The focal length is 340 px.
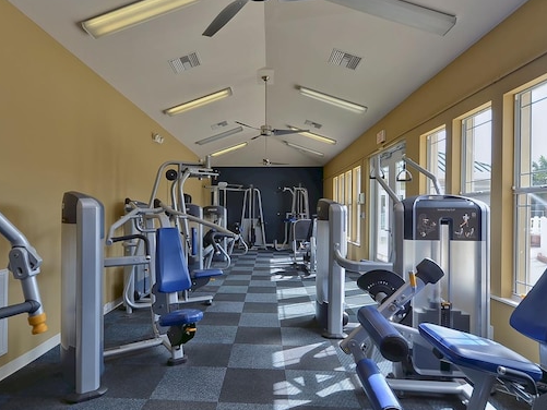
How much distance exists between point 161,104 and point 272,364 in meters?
4.05

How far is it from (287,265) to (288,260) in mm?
800

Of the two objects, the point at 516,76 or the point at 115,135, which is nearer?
the point at 516,76

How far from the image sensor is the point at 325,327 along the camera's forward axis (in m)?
3.52

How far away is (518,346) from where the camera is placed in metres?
2.65

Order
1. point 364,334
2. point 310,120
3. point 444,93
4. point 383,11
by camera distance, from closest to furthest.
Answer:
point 364,334
point 383,11
point 444,93
point 310,120

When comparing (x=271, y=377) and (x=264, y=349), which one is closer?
(x=271, y=377)

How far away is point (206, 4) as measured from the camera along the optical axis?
317cm

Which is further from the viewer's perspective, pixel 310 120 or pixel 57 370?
pixel 310 120

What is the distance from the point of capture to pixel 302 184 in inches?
455

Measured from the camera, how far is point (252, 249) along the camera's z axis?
10478 mm

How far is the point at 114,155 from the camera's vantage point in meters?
4.23

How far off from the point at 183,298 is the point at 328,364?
226 cm

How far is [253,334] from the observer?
11.1ft

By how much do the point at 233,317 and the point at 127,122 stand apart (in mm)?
2977

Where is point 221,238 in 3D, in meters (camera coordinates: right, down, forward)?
(-1.03, 0.65, 6.60)

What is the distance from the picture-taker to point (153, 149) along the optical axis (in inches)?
225

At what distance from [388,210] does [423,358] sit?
4.28 m

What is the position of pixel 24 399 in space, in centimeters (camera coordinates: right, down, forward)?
(-162, 127, 211)

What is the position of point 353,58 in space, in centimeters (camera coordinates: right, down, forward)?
(91, -170, 404)

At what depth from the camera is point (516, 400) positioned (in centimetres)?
233

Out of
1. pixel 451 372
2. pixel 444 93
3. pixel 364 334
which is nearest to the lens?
pixel 364 334

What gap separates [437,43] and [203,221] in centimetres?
283
